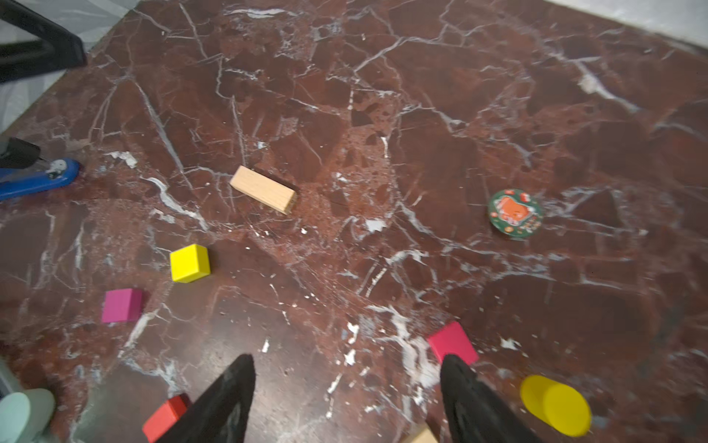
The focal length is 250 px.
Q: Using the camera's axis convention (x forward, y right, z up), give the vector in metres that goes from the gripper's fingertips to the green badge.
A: 0.154, 0.170, 0.063
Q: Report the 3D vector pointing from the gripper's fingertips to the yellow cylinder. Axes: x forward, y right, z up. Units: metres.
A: 0.088, 0.155, -0.072
